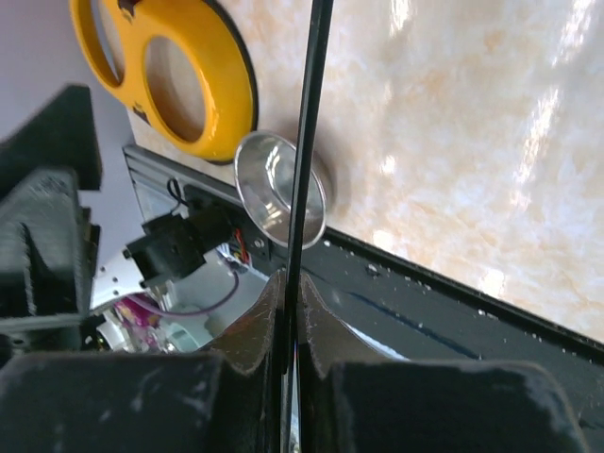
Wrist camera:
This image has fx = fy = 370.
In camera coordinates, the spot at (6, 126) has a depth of 0.564 m.
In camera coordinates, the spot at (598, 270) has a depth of 0.269 m.
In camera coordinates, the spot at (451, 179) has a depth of 0.314 m.
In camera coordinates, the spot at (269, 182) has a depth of 0.461 m.
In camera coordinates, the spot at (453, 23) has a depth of 0.260 m.
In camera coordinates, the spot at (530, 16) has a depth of 0.230 m.
